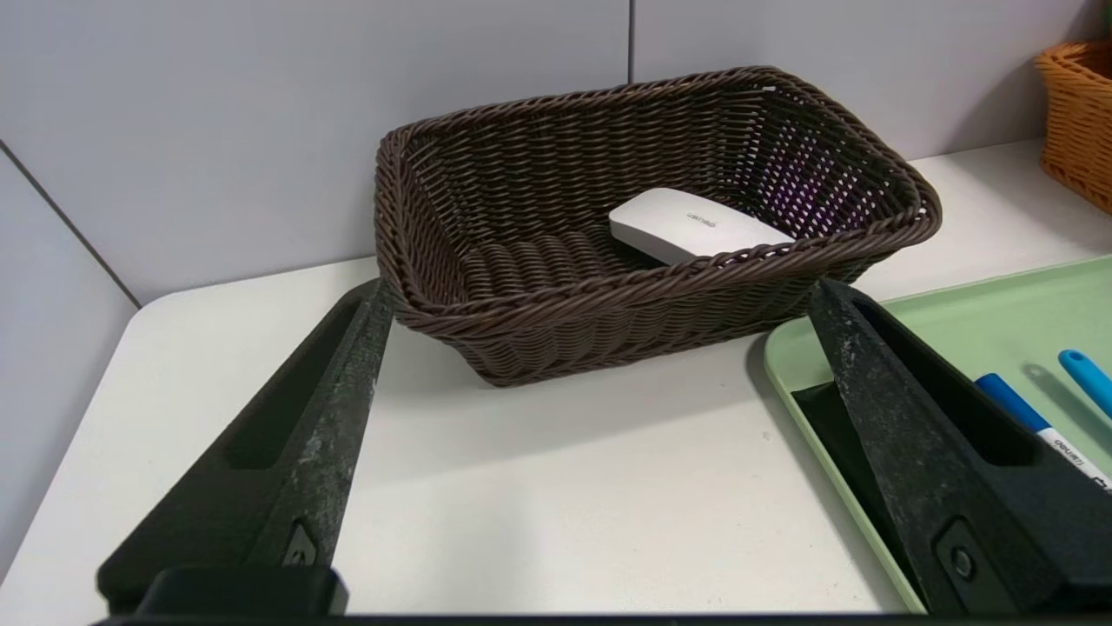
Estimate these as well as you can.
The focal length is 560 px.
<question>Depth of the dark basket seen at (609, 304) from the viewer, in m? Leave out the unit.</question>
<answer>0.264</answer>
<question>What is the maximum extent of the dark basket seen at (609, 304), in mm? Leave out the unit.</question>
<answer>294</answer>
